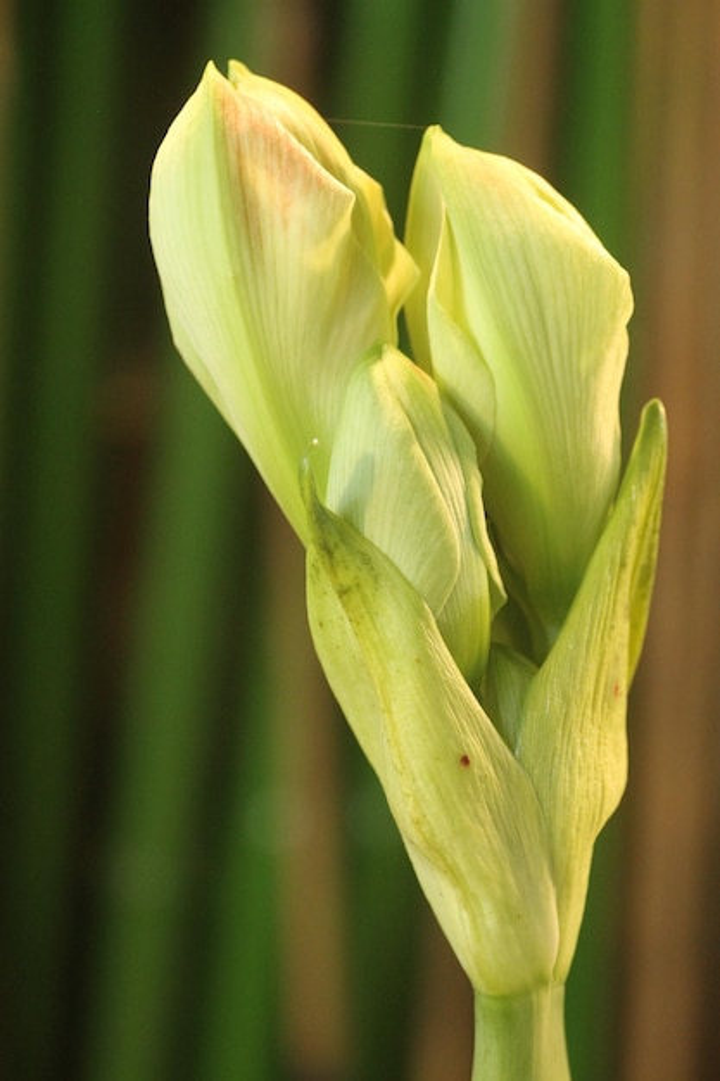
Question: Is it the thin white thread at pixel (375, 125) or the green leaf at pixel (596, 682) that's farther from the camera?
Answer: the thin white thread

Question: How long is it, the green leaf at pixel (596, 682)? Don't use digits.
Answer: three inches

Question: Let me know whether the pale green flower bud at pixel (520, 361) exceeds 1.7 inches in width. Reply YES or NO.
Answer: NO

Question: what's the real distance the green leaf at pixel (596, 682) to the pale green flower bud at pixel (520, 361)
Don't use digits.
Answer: two inches

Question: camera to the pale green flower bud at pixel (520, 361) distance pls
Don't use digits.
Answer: ten inches

